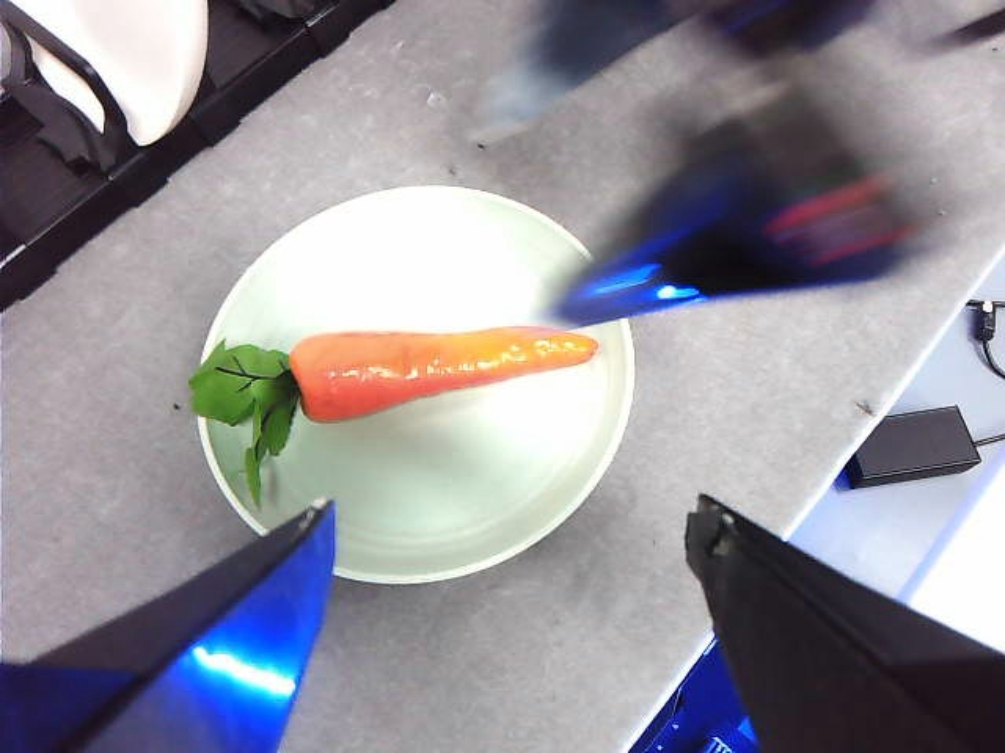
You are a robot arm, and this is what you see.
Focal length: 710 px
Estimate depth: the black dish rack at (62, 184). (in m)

That's 0.40 meters.

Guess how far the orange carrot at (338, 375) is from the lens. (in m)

Around 0.31 meters.

